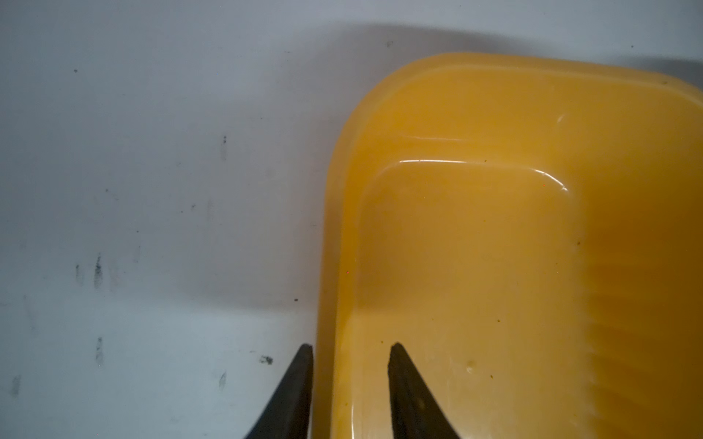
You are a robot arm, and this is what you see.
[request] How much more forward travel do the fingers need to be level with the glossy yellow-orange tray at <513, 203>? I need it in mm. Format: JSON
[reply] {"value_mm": 68}
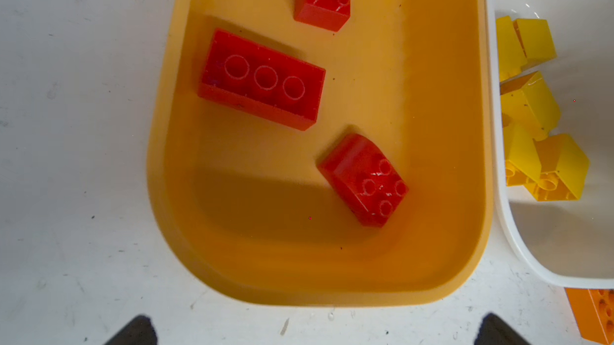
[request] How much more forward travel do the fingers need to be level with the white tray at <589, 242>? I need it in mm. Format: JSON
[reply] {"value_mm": 134}
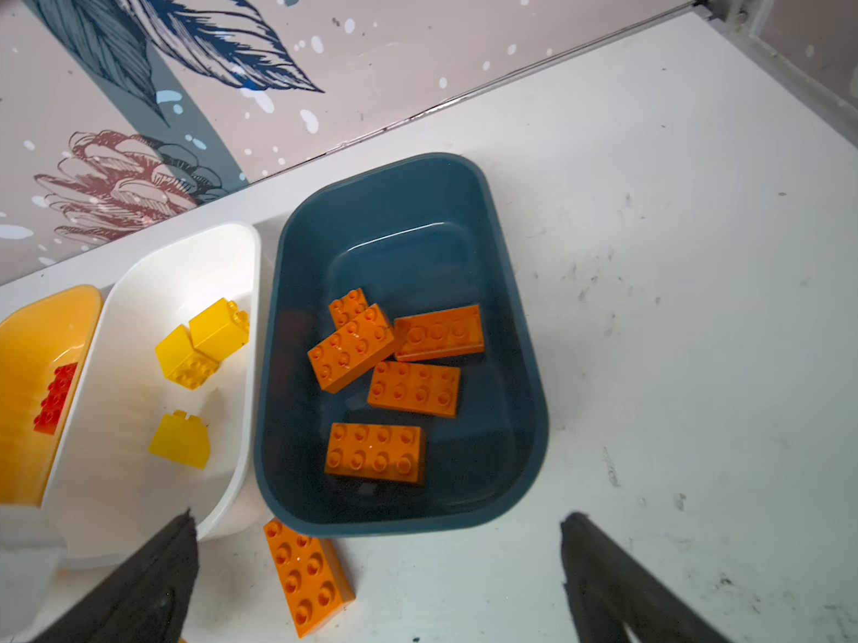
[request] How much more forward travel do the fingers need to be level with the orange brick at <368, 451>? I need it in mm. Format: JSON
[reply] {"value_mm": 117}
